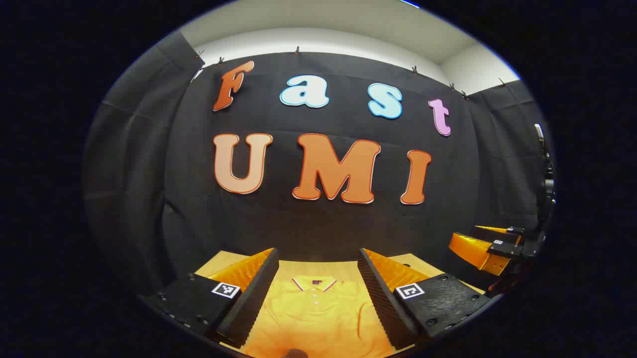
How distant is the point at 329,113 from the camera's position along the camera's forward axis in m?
0.708

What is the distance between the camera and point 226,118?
688 mm

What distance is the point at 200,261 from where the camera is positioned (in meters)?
0.617

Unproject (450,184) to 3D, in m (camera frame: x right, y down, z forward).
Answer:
(0.842, 0.011, 0.749)

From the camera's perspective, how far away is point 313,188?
0.709m

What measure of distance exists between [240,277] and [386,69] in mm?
1219

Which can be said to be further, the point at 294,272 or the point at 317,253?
the point at 317,253

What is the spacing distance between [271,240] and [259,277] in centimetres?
71.6

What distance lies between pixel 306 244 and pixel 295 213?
7.75 inches

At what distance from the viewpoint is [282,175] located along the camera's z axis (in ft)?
2.323

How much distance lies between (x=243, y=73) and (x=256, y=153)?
642 millimetres

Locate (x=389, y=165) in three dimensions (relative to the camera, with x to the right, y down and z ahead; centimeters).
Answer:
(35.5, -9.5, 72.8)

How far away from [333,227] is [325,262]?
0.235m

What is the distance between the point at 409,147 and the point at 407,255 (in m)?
0.716

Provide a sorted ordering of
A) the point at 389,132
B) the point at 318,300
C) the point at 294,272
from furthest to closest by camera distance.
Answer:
the point at 389,132, the point at 294,272, the point at 318,300

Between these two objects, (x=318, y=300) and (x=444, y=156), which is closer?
(x=318, y=300)

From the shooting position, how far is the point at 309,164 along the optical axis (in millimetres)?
704

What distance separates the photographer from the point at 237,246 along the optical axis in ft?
2.372

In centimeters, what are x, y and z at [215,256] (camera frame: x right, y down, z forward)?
(-53.4, 43.9, 61.9)

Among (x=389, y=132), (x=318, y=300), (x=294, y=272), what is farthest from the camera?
(x=389, y=132)

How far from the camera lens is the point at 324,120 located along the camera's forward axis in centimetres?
70.7

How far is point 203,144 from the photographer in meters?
0.683
